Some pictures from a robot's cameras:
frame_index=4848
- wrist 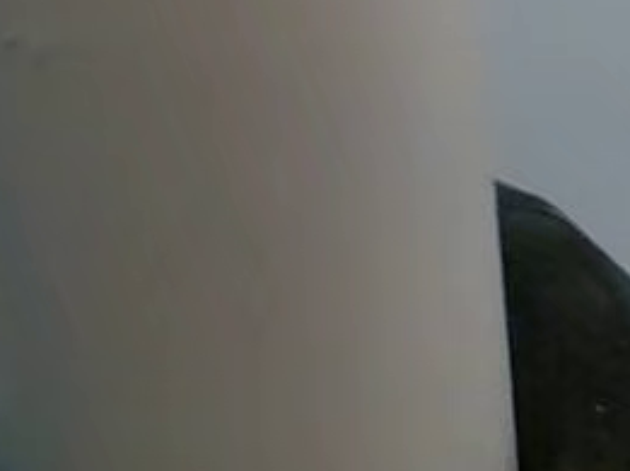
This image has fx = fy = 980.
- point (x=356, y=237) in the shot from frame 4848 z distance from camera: 5.5 cm.
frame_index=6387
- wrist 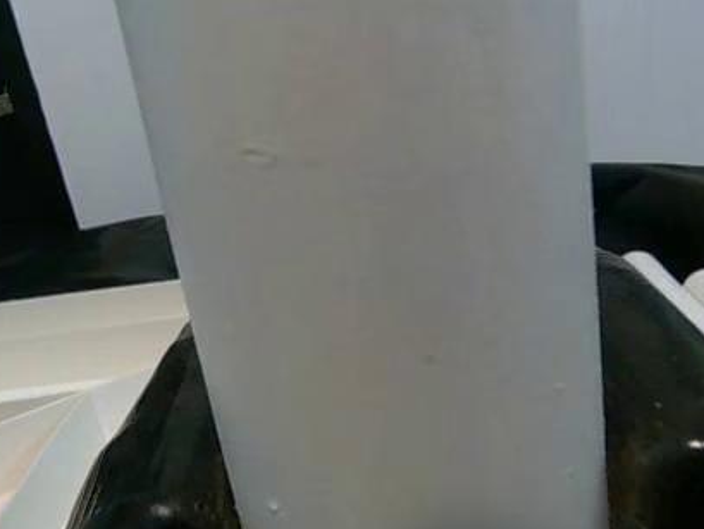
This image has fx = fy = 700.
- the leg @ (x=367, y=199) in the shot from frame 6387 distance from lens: 5.2 cm.
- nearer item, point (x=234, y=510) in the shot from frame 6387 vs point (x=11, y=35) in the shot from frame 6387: Point (x=234, y=510) in the shot from frame 6387.
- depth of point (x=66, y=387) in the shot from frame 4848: 5.5 cm.
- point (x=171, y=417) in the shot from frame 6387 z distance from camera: 6.5 cm.
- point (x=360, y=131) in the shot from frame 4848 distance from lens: 5.5 cm.
